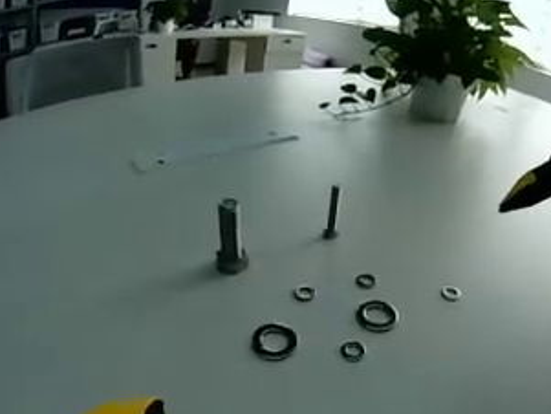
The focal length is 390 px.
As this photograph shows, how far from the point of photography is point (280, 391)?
0.799 feet

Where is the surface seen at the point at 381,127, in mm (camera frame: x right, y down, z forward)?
(223, -174, 799)

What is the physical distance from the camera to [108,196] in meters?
0.479

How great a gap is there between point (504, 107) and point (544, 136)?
0.349m

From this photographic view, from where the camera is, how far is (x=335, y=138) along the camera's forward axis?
706 mm

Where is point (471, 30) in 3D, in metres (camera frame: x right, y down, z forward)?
(0.410, -0.409, 0.722)

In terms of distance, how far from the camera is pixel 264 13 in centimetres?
350.9

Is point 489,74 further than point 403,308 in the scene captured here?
Yes

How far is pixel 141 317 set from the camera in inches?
11.80

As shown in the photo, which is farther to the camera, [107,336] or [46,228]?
[46,228]

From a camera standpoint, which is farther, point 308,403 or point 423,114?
point 423,114

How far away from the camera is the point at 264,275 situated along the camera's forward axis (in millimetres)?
352

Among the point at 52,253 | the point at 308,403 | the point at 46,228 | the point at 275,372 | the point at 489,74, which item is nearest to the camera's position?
the point at 308,403

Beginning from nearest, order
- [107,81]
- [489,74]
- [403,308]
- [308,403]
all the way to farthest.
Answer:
[308,403]
[403,308]
[489,74]
[107,81]

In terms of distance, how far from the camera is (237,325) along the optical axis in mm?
298

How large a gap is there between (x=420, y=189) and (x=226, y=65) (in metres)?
2.613

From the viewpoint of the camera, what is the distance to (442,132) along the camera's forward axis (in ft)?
2.667

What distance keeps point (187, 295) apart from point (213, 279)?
31 millimetres

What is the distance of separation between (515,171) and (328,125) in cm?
38.5

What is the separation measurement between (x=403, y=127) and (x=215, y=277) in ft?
2.047

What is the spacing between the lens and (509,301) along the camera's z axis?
0.318 meters

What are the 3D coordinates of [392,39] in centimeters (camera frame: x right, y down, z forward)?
(24.5, -38.5, 79.2)

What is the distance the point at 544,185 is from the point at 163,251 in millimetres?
365
